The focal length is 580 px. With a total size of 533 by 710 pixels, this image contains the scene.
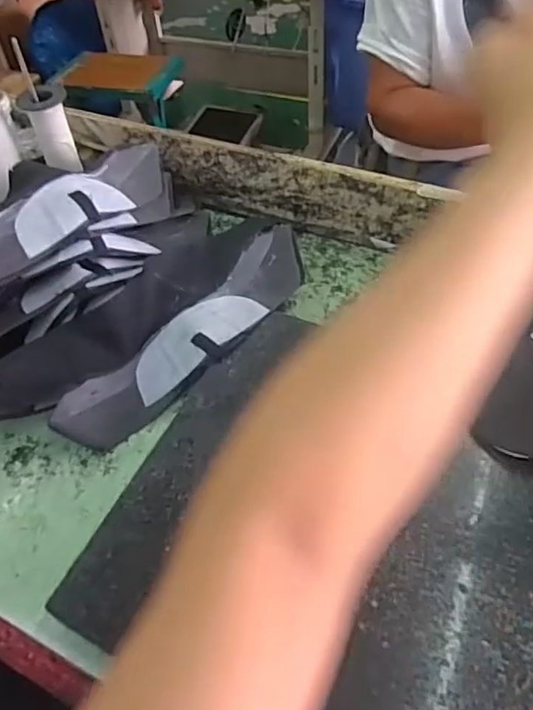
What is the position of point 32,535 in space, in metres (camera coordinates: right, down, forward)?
(-0.198, 0.150, 0.502)

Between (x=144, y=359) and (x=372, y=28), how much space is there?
643 millimetres

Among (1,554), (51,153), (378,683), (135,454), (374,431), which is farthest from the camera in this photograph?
(51,153)

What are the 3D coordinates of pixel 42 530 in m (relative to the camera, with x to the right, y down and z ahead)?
(-0.191, 0.147, 0.506)

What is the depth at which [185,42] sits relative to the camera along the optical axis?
229.9cm

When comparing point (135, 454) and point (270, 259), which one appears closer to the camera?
point (135, 454)

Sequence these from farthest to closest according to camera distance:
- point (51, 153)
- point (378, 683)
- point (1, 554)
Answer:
point (51, 153) > point (1, 554) > point (378, 683)

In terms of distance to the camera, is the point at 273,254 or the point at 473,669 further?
the point at 273,254

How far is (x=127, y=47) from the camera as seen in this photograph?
6.952ft

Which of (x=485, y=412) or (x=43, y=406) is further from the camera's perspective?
(x=43, y=406)

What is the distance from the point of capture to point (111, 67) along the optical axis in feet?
5.607

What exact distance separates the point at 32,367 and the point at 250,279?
0.791 ft

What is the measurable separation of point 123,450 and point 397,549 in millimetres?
257

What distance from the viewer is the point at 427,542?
0.458 metres

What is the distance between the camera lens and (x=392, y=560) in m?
0.452

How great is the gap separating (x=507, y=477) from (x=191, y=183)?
525 millimetres

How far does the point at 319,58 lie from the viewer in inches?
67.32

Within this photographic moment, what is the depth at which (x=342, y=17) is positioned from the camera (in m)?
1.517

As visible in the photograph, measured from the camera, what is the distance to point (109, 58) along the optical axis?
172.3 centimetres

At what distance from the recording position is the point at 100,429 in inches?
21.40

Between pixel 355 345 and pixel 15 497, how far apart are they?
405 millimetres

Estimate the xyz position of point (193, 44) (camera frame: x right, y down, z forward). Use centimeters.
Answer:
(-30.5, -131.0, 228.6)

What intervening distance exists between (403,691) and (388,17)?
83.9 centimetres
